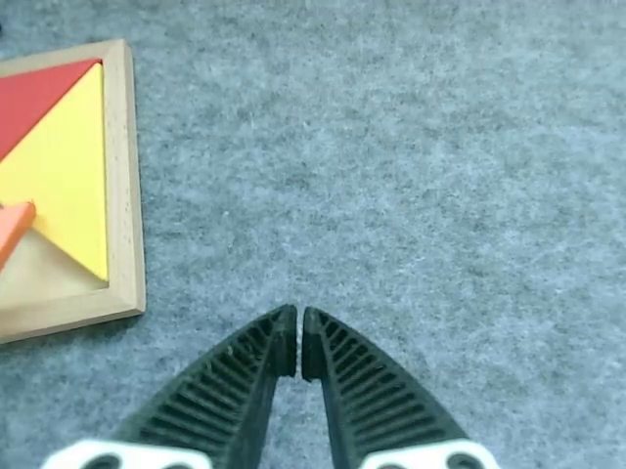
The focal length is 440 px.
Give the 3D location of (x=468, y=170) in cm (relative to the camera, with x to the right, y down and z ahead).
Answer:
(5.5, -2.5, 16.9)

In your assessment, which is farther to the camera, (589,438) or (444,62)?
(444,62)

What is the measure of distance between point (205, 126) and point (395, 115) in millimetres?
79

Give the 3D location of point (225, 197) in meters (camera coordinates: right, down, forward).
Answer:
(-0.039, -0.015, 0.173)

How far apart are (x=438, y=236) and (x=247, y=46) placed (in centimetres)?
11.9

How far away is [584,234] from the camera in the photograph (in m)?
0.157

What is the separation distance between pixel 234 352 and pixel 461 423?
8.2cm

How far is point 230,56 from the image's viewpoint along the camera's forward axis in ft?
0.643

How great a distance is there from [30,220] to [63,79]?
0.069 meters

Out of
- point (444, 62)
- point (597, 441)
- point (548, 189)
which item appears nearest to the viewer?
point (597, 441)

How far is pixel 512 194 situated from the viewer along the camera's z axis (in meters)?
0.165

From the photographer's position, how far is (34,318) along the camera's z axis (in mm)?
153

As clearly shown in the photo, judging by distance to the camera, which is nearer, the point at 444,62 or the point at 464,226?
the point at 464,226

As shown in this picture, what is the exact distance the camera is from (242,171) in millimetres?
176

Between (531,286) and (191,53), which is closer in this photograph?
(531,286)

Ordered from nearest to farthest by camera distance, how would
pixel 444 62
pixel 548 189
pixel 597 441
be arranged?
pixel 597 441, pixel 548 189, pixel 444 62

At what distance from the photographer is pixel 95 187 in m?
0.167

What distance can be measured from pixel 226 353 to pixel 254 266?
6.2 cm

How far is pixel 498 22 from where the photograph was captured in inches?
7.60

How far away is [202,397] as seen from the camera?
91mm

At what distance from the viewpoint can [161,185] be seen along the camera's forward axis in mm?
177

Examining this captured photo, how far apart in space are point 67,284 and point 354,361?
116mm

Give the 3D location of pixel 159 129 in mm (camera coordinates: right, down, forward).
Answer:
(-69, -44, 186)
